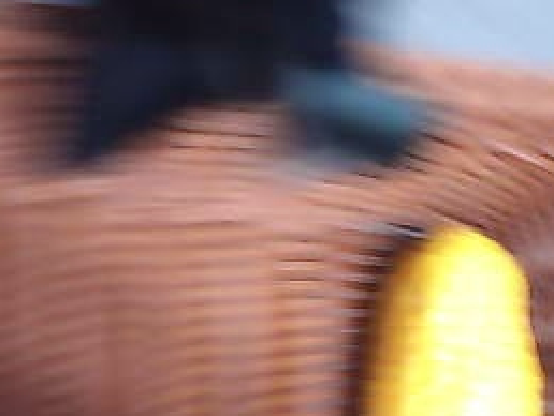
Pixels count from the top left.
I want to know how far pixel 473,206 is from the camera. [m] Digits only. 0.284
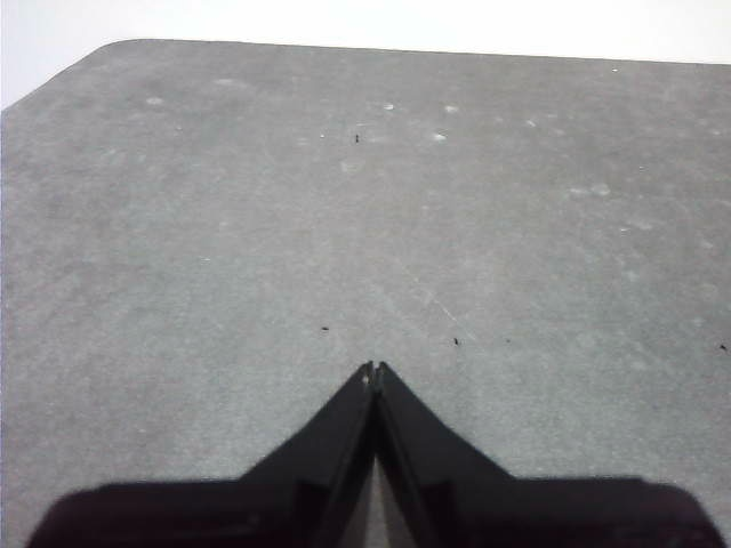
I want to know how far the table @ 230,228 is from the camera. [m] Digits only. 0.360
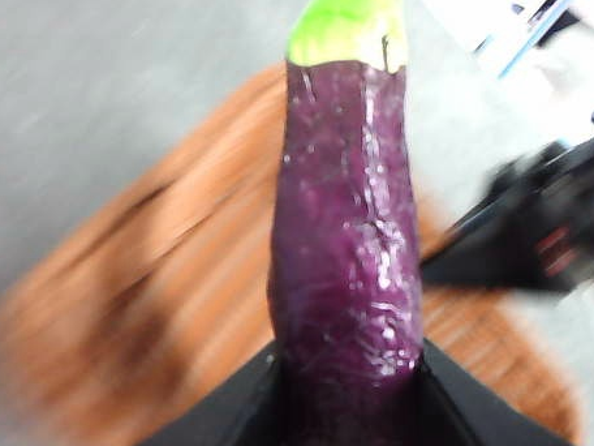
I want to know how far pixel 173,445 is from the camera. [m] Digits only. 0.087
